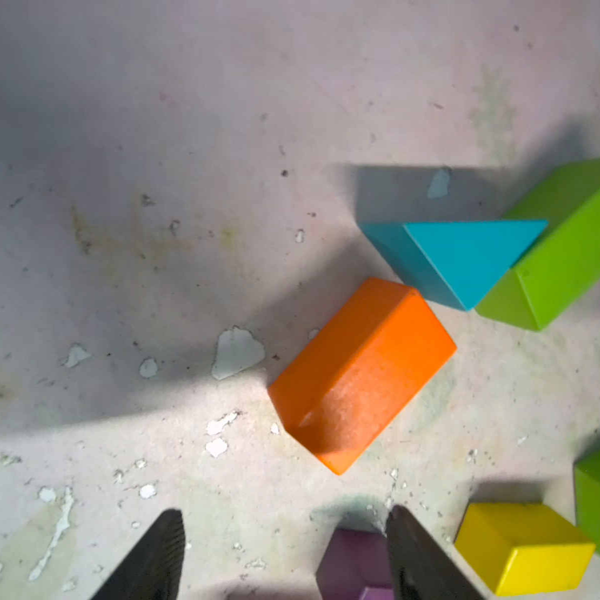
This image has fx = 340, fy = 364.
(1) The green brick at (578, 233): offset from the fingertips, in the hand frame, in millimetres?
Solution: 98 right, 59 up and 50 forward
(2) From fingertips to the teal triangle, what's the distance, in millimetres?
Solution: 89
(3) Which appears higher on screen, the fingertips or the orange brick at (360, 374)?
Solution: The orange brick at (360, 374)
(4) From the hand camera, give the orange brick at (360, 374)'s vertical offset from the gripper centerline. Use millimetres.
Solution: 24 up
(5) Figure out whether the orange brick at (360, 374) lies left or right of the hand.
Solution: right
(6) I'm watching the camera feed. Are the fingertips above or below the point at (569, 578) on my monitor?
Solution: Above
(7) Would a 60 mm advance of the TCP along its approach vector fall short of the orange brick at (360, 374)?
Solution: No
